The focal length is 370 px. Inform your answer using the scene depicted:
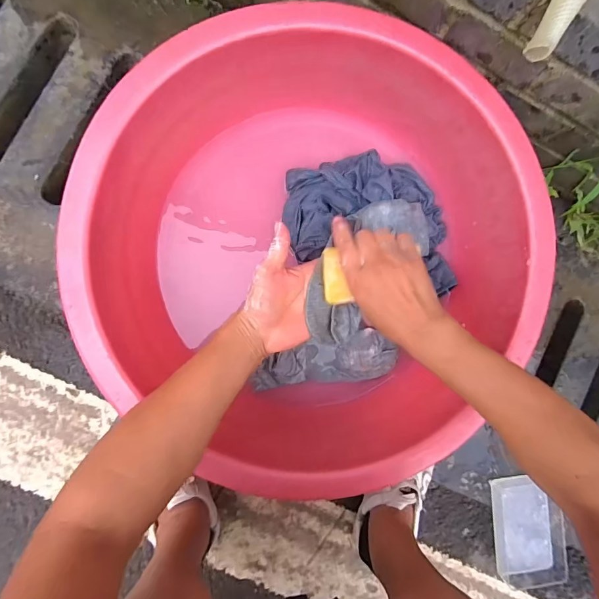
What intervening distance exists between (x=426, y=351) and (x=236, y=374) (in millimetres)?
181

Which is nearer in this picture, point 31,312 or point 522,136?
point 522,136

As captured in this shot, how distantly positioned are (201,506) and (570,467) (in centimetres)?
41.1

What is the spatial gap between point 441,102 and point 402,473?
0.441 metres

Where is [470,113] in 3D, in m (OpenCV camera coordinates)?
(0.205, -0.223, 0.417)

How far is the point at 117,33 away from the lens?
530 mm

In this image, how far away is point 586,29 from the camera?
11.84 inches

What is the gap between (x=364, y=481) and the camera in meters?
0.436

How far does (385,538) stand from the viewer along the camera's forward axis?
0.486 m

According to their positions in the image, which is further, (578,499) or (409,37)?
(409,37)

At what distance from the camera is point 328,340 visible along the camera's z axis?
0.415 meters

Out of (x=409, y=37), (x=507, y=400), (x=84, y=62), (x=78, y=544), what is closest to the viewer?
(x=78, y=544)

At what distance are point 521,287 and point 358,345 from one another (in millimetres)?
228

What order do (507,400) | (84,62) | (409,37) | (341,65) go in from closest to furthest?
(507,400)
(409,37)
(341,65)
(84,62)

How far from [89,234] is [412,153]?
1.415ft

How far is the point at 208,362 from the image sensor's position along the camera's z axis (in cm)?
35.2

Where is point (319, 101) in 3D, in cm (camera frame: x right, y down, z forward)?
(2.9, -27.7, 49.9)

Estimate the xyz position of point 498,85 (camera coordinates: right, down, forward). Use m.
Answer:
(0.240, -0.258, 0.414)

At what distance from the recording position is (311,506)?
1.908 feet

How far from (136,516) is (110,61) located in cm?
57.3

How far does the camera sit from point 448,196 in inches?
21.01

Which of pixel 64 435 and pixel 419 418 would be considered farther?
pixel 64 435

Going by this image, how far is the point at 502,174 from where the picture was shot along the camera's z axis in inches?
17.29
